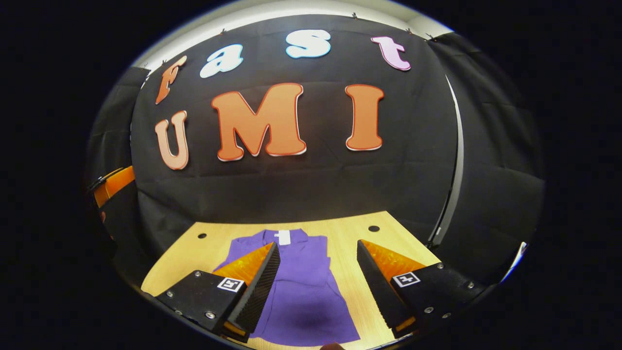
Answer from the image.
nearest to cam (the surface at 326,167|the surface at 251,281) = surface at 251,281
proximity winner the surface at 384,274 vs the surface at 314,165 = surface at 384,274
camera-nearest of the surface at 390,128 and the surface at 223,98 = surface at 223,98
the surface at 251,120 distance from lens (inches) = 19.1
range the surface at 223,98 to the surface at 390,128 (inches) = 26.2
